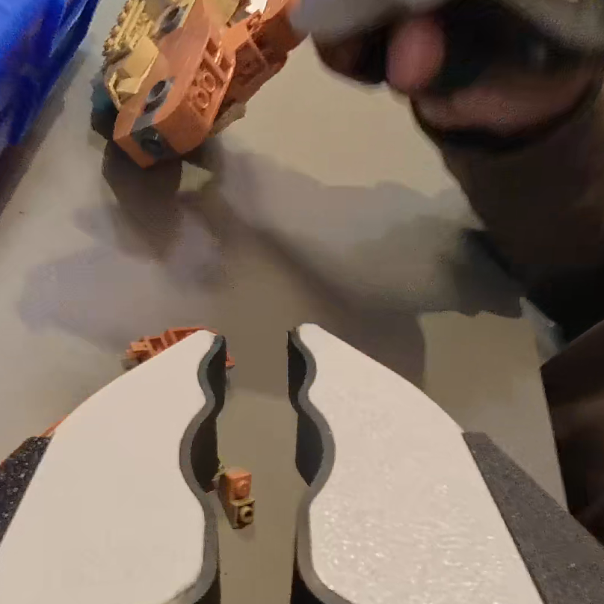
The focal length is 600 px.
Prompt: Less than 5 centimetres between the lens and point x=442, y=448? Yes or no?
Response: no

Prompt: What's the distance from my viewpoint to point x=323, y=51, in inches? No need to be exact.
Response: around 9 inches

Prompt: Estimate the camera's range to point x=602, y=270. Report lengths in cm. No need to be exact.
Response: around 39 centimetres

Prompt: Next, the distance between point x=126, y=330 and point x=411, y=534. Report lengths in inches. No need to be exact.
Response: around 6 inches

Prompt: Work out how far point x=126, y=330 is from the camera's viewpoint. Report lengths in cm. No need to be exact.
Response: around 20 centimetres

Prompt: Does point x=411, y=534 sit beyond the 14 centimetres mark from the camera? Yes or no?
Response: no

